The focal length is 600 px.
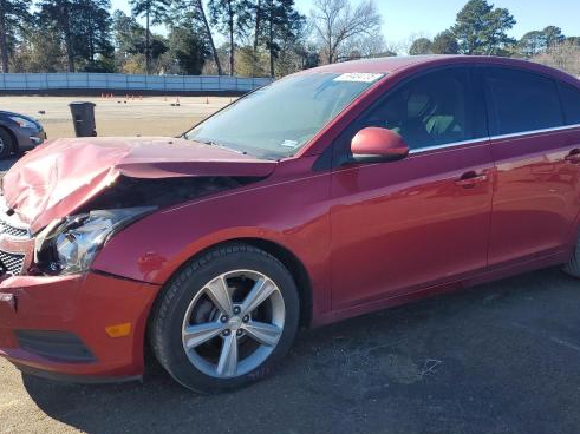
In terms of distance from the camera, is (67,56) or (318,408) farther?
(67,56)

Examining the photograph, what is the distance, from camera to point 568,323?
12.9 feet

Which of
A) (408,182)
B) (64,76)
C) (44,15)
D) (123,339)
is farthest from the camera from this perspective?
(44,15)

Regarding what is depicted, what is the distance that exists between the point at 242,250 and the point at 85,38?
73.7 meters

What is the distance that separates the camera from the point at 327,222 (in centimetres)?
323

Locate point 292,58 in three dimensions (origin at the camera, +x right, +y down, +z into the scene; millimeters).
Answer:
(308, -19259, 72964)

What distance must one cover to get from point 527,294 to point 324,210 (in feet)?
7.01

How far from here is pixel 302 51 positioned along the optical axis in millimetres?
69977

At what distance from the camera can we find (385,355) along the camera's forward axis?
137 inches

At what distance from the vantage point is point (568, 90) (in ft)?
14.6

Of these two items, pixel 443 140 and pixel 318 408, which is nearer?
pixel 318 408

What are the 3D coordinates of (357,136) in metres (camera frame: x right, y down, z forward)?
(0.36, -0.44, 3.24)

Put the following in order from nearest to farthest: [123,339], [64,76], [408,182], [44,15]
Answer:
[123,339] < [408,182] < [64,76] < [44,15]

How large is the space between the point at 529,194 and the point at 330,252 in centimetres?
163

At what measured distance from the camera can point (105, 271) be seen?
8.84 ft

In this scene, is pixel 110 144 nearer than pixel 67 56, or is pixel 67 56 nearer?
pixel 110 144

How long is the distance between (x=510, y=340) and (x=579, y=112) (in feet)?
6.28

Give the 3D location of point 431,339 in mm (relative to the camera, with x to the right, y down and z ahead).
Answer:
(881, 760, 3685)

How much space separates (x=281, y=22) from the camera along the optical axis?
2983 inches

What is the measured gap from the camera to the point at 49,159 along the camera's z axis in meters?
3.47

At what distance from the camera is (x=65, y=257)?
2746 millimetres

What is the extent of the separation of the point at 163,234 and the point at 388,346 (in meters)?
1.59

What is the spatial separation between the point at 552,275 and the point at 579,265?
35 centimetres
